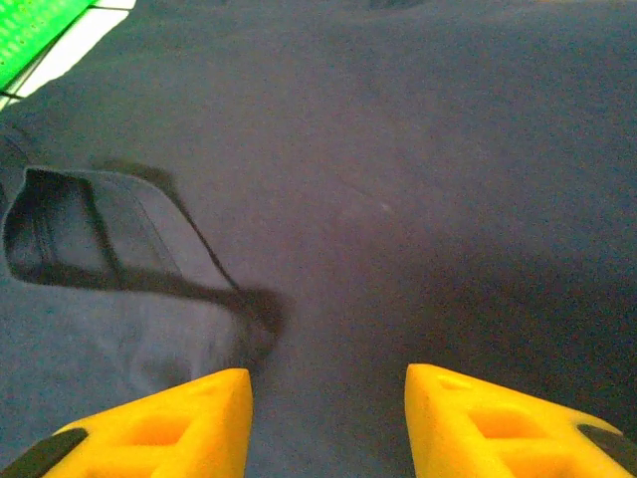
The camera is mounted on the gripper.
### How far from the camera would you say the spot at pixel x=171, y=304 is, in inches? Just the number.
7

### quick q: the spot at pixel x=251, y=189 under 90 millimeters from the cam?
nope

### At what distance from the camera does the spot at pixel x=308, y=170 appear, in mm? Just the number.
196

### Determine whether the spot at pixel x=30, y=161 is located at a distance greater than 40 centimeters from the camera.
nope

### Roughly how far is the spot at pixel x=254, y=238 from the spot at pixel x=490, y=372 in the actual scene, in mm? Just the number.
116

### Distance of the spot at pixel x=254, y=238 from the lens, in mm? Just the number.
190

